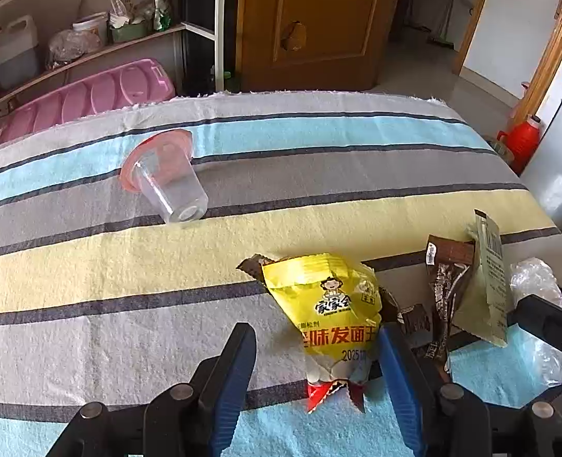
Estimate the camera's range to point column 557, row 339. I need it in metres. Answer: Close to 0.094 m.
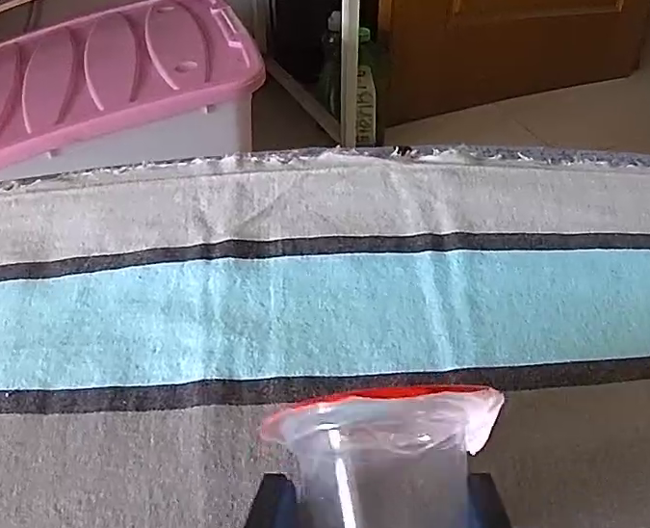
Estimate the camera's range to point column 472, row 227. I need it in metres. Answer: Close to 0.190 m.
